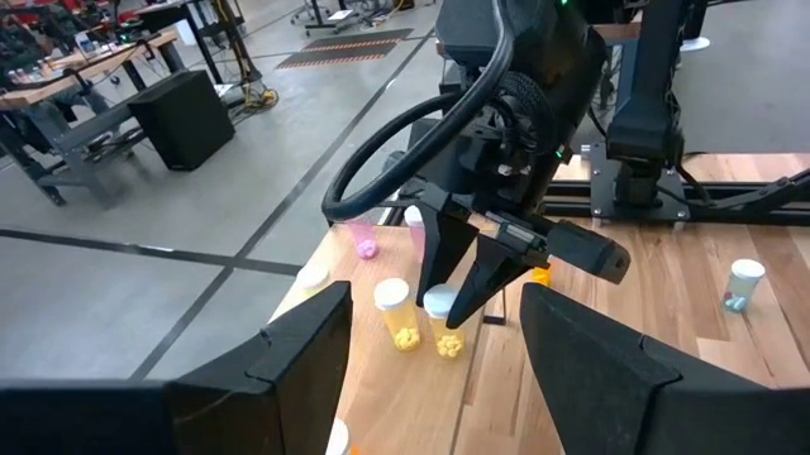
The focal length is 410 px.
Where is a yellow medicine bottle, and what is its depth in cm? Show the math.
Pixel: (392, 291)
Endpoints: (384, 319), (414, 309)
Apparent size = √((414 - 384)² + (319 - 309)²) = 32 px
True size ≈ 2.4 cm
Distance = focal length × true size / apparent size = 410 × 2.4 / 32 = 30.8 cm
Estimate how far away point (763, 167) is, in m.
0.613
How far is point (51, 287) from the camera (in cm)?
219.0
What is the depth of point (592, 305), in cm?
49.7
